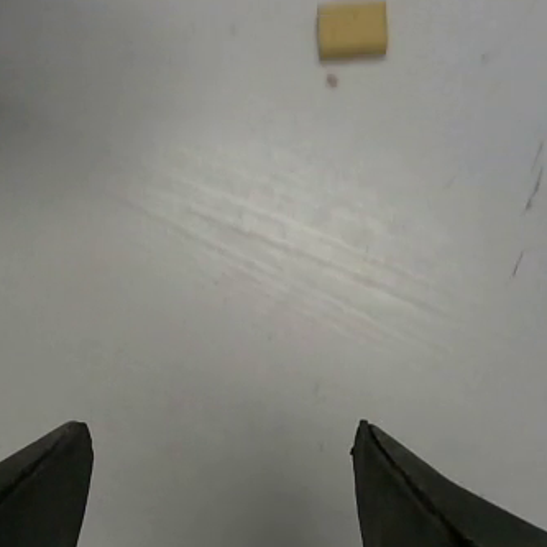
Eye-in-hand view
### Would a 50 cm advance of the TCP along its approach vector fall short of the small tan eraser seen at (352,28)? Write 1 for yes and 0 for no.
0

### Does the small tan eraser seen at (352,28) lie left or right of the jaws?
Confirmed: right.

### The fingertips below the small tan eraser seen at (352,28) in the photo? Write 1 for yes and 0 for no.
1.

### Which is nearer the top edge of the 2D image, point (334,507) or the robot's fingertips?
The robot's fingertips are nearer the top of the 2D image than point (334,507).

